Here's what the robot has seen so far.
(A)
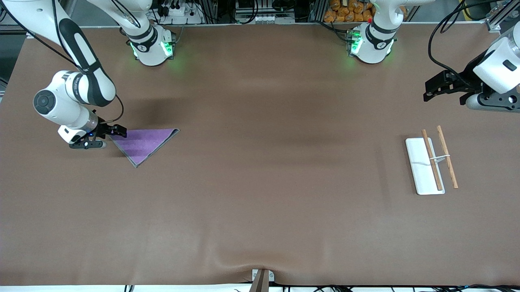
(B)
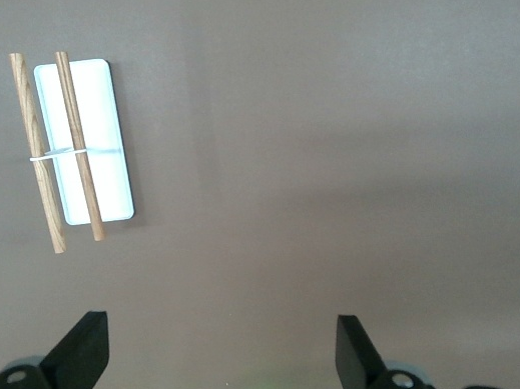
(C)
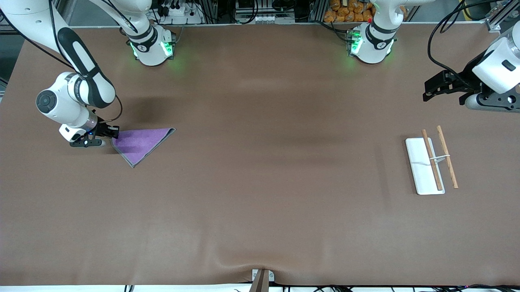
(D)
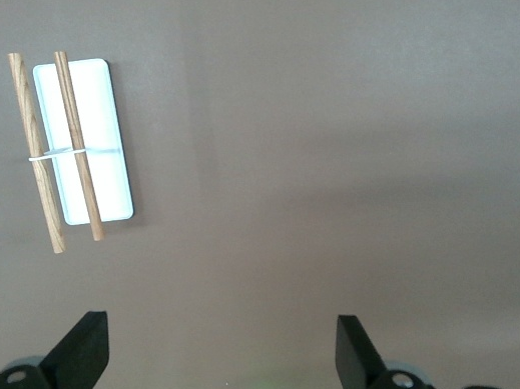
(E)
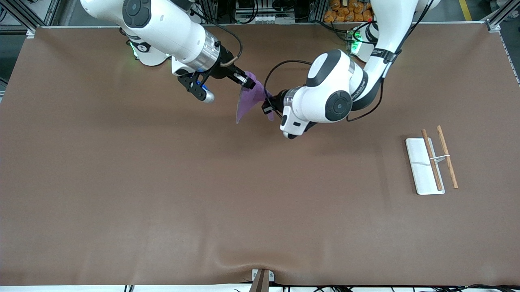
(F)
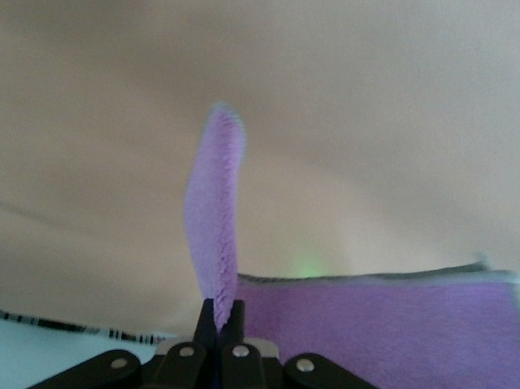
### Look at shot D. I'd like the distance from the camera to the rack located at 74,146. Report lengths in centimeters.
47.7 cm

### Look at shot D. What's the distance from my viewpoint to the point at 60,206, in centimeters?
59.6 cm

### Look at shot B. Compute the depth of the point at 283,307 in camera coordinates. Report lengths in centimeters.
66.5 cm

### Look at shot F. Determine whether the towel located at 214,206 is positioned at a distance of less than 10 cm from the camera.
no

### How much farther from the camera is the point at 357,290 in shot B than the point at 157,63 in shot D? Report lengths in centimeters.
11.0 cm

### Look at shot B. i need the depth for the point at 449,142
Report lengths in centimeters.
62.0 cm

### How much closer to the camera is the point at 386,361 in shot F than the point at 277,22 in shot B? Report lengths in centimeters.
38.2 cm

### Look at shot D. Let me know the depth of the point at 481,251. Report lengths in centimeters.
66.8 cm

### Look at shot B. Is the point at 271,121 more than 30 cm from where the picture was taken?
yes

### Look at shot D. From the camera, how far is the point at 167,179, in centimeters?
59.9 cm

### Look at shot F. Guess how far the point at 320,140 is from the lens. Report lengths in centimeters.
42.2 cm

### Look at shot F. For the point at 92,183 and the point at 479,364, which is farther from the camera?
the point at 92,183

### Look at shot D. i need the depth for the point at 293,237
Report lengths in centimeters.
63.7 cm

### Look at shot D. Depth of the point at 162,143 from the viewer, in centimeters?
58.6 cm

